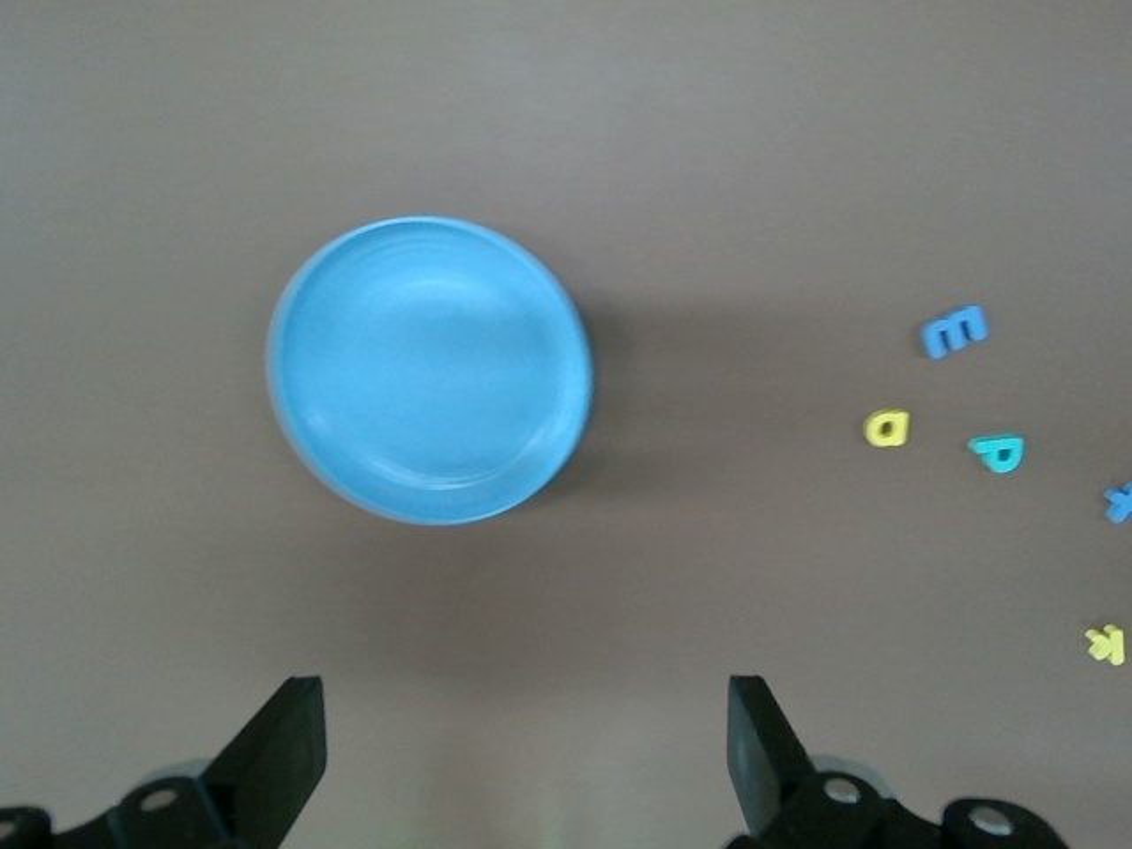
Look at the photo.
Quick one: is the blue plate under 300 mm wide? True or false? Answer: true
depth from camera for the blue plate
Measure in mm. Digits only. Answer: 440
